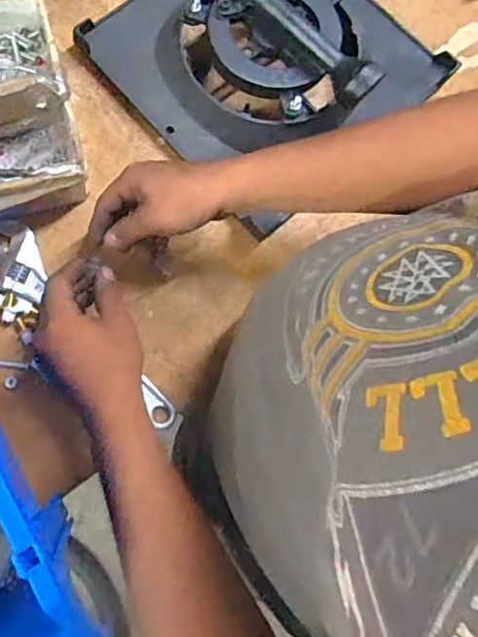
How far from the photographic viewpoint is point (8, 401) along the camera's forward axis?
53.3cm

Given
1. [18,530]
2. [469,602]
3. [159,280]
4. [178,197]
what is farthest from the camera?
[159,280]

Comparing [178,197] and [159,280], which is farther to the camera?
[159,280]

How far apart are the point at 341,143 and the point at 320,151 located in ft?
0.050

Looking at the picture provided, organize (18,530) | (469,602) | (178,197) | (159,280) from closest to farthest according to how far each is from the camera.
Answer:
(469,602) < (18,530) < (178,197) < (159,280)

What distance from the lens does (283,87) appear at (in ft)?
1.834

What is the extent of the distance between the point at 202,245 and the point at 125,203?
11.6cm

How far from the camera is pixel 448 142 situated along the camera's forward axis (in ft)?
1.395

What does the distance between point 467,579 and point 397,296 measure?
14.4 centimetres

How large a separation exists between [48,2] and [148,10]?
11.6 cm

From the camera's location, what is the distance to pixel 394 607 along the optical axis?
0.224m

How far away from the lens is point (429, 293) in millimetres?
308

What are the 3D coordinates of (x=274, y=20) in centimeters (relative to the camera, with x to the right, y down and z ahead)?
(3.3, -29.6, 55.1)

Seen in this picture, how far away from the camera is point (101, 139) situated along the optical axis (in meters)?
0.584

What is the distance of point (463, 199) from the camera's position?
377 mm

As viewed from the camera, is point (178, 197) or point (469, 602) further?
point (178, 197)

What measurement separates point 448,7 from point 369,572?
66.6cm

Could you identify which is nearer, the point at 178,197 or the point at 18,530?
the point at 18,530

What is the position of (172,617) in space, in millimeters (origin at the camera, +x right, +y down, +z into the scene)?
(-47, 178, 398)

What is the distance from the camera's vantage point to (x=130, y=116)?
0.593m

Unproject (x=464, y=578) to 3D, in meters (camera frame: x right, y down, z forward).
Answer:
(0.064, 0.075, 0.210)

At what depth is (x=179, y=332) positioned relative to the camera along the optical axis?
575mm

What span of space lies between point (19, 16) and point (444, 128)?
42.9 centimetres
